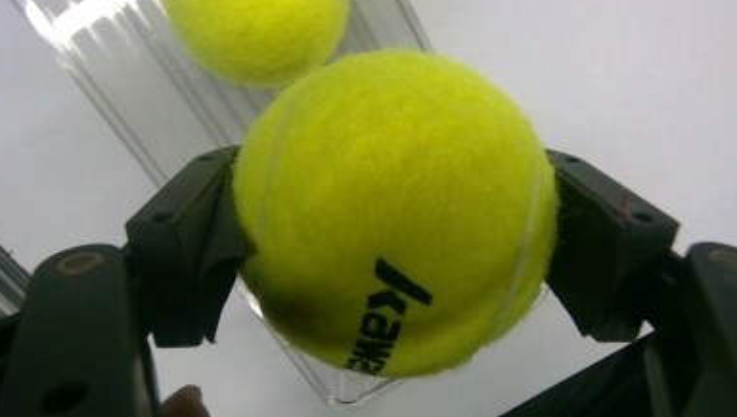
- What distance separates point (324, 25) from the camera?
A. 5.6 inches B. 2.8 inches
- A
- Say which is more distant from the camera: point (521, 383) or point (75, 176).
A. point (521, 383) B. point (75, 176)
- A
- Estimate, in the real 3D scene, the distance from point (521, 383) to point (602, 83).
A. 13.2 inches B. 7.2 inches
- B
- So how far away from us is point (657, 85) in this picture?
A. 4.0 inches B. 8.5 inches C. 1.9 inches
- B
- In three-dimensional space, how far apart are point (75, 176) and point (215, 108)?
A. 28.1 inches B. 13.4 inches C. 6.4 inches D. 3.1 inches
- D
